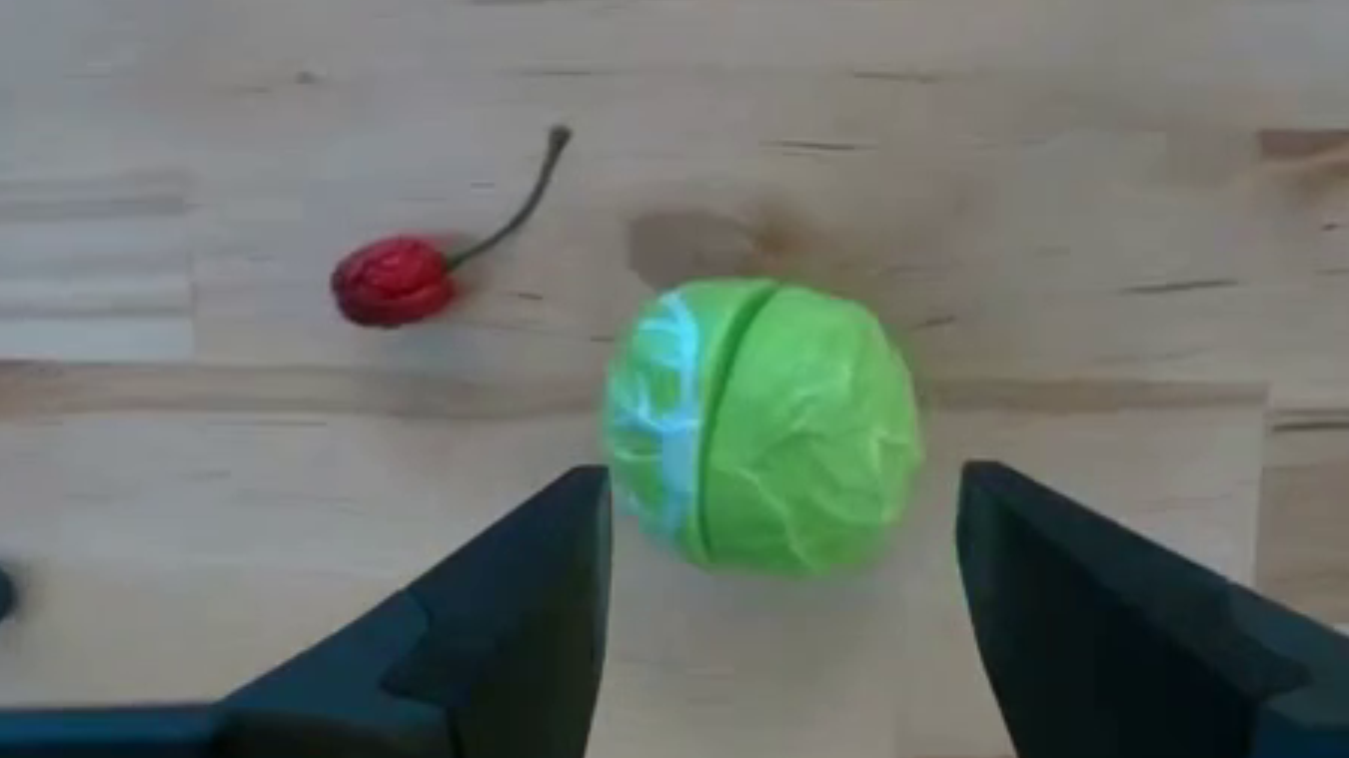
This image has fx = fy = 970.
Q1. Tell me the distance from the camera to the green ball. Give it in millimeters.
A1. Around 145 mm.

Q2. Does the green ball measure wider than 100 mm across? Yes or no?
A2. No.

